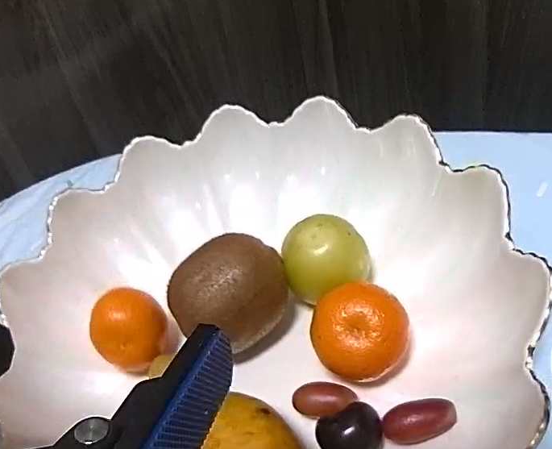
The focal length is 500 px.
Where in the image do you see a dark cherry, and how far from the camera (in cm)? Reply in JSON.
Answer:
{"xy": [350, 433], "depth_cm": 19.8}

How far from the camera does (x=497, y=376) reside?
0.186 m

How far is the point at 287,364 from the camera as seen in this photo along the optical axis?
256 mm

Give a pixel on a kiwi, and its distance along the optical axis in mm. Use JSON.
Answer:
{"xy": [228, 292], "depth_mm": 237}

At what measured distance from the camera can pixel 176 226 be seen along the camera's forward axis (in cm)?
32.3

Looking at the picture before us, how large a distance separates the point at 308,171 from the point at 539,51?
225 mm

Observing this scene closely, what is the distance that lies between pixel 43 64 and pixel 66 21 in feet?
0.168

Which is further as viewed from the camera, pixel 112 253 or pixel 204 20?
pixel 204 20

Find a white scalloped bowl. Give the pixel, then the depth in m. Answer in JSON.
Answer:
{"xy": [466, 251], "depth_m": 0.236}

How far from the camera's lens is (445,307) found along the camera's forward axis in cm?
24.1

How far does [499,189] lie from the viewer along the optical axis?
8.53 inches

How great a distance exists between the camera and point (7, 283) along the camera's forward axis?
26.0 cm

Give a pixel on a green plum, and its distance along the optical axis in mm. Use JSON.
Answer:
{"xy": [326, 257], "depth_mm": 249}

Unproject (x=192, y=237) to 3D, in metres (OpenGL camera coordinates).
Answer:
(-0.055, -0.009, -0.324)

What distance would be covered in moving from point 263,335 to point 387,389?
0.068m

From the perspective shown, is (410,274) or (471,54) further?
(471,54)

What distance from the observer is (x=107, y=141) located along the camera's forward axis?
0.564m

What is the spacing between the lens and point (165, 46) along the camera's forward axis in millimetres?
536

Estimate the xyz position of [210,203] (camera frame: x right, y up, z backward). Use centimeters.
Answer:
(-4.3, 1.3, -32.5)

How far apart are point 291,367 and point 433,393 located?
0.246 ft

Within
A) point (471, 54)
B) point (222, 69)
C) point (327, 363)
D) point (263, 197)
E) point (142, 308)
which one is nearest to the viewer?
point (327, 363)
